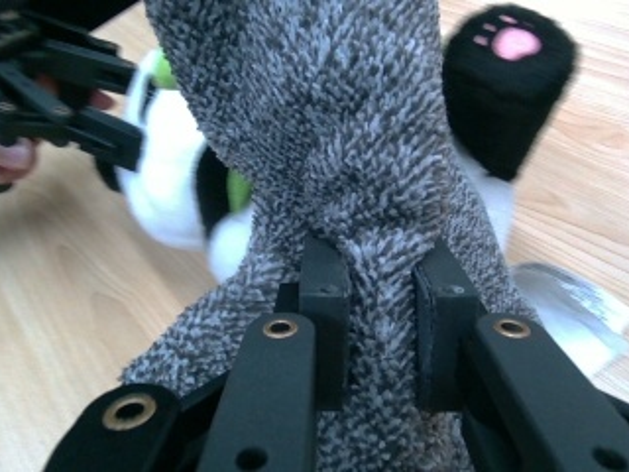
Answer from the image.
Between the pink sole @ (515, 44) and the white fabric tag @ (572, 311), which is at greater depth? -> the white fabric tag
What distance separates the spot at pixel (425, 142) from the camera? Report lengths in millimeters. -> 80 millimeters
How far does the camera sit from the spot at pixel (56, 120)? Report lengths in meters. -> 0.21 meters
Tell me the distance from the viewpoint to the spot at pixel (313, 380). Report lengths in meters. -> 0.06 meters
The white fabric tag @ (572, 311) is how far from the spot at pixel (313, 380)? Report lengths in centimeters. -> 19 centimeters
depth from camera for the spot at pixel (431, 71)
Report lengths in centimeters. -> 8 centimeters
